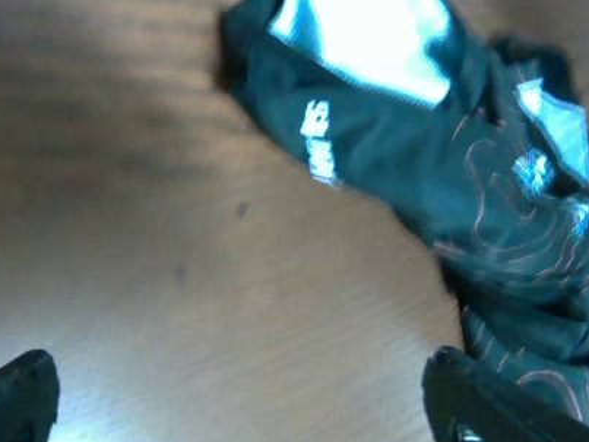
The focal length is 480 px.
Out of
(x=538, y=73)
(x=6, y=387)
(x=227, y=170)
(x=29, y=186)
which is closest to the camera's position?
(x=6, y=387)

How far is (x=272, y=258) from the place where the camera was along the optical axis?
21.0 centimetres

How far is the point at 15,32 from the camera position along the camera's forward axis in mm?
152

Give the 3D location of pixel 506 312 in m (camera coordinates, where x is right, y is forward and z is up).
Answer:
(0.110, 0.262, -0.048)

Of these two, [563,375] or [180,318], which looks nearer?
[180,318]

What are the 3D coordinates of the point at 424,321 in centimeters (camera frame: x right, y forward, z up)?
(6.9, 26.8, -5.4)

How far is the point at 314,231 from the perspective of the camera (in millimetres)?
226

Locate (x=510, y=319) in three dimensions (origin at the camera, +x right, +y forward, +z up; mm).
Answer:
(112, 263, -51)

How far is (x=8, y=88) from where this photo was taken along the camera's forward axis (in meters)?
0.15

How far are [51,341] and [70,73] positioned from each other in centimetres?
9.4

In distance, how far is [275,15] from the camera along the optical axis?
0.21 metres

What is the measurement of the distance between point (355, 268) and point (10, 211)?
15.7 centimetres

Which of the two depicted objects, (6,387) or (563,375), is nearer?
(6,387)

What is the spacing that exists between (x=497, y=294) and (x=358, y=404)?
3.71 inches

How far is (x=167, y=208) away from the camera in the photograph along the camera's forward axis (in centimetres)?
18.2

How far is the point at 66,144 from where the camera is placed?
0.525 feet

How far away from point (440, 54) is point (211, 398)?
0.21 m

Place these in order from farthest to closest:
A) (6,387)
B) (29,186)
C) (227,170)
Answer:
1. (227,170)
2. (29,186)
3. (6,387)

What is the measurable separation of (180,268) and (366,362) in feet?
0.35

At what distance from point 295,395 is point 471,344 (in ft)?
0.40

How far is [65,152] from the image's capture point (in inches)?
6.27

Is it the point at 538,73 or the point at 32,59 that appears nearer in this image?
the point at 32,59

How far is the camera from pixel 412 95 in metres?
0.25
